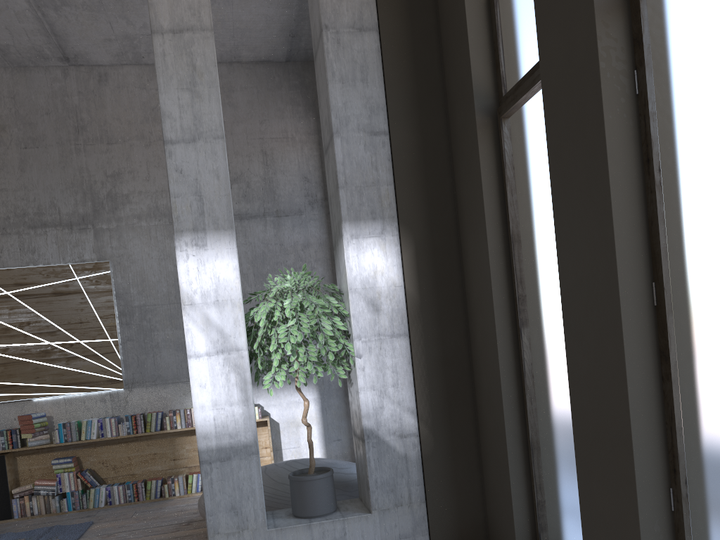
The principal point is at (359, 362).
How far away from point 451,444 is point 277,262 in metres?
4.00

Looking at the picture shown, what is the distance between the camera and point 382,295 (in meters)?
4.40

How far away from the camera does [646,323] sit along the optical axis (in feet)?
8.83

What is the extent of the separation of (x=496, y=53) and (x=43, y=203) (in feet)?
18.2

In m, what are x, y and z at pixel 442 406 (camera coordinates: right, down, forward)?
(0.60, 0.31, 4.48)

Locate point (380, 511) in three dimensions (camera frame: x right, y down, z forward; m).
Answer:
(0.14, 1.06, 4.42)

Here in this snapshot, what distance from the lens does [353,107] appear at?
4337 millimetres

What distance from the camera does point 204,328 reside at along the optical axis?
13.7ft

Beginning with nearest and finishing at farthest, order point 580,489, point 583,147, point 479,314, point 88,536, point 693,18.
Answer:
point 693,18, point 583,147, point 580,489, point 479,314, point 88,536

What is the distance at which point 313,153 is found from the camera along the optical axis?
7690 millimetres

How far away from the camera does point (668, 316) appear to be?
2639mm

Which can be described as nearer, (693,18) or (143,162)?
(693,18)

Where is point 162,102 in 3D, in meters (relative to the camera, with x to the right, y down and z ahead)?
(-1.32, -1.74, 4.11)

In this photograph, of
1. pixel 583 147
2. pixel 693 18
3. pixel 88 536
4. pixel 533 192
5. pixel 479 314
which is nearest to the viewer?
pixel 693 18

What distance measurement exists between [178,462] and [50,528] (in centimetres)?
159

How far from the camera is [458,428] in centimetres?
451

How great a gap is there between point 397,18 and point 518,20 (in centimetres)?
104

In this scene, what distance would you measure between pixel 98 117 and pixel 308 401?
488cm

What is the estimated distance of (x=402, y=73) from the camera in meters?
4.39

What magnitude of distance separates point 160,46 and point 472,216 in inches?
93.3

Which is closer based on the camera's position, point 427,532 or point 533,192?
point 533,192

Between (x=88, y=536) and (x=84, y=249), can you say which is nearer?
(x=88, y=536)

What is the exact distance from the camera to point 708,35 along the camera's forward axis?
90.3 inches
